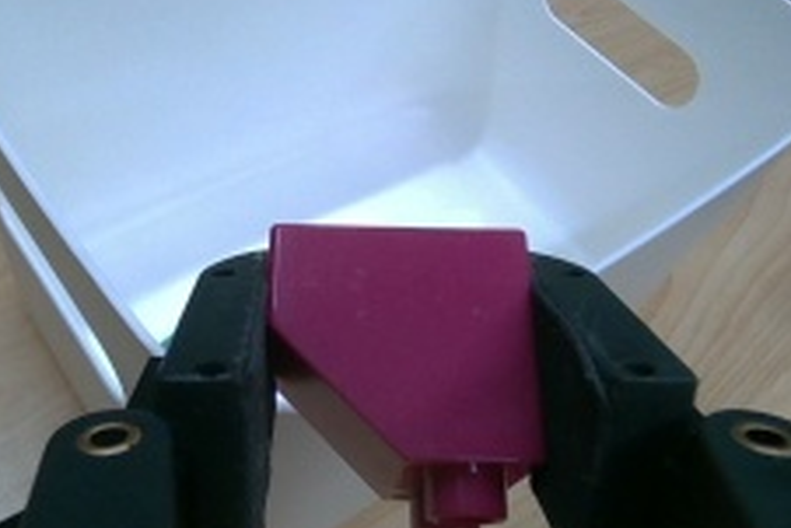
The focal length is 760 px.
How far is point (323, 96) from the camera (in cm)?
37.2
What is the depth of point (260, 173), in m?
0.36
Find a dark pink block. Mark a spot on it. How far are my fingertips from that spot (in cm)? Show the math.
Where the fingertips would meet: at (380, 324), depth ≈ 11.4 cm
Dark pink block: at (414, 354), depth ≈ 9.2 cm
Forward = object depth − fingertip depth = 9.2 − 11.4 = -2.2 cm
Right of the fingertips ≈ 0.2 cm
Down from the fingertips ≈ 0.2 cm
Straight-line distance = √(forward² + right² + down²) = √((-2.2)² + 0.2² + 0.2²) = 2.2 cm
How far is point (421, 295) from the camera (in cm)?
9.5
